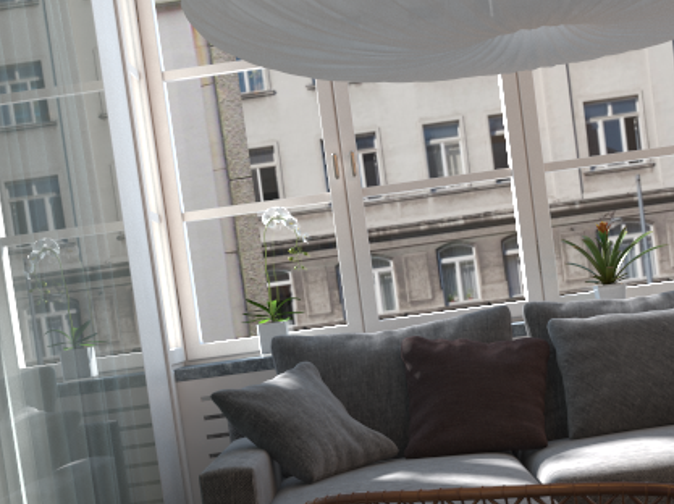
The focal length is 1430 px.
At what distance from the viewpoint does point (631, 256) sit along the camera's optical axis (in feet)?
190

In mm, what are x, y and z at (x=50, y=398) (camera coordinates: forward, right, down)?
(3190, -642, 327)

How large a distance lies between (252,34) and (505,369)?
1.99 meters

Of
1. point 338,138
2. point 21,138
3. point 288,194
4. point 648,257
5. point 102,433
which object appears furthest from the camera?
point 288,194

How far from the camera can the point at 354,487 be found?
13.2 feet

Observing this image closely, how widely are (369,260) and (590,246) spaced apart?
840mm

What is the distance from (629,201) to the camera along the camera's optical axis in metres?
58.0

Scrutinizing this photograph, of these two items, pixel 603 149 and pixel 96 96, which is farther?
pixel 603 149

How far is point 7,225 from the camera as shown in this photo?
10.00ft

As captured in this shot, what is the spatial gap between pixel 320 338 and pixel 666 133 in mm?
54465

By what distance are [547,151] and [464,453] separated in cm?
5568

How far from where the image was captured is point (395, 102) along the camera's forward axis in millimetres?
61636

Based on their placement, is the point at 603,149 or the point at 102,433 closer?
the point at 102,433

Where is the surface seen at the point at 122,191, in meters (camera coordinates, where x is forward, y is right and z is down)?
(4.59, -0.68, -0.19)

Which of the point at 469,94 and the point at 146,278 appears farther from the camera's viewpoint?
the point at 469,94

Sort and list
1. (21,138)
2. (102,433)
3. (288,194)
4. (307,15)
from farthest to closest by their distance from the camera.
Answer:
(288,194), (102,433), (21,138), (307,15)

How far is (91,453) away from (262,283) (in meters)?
58.8

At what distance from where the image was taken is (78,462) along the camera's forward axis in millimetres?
3363

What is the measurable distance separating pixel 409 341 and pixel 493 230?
55.7 meters

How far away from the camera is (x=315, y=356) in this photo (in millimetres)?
4807

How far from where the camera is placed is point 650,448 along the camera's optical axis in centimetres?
408

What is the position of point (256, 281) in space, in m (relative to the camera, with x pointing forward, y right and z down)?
(62.36, -3.51, 1.32)

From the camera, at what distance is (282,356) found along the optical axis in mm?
4843
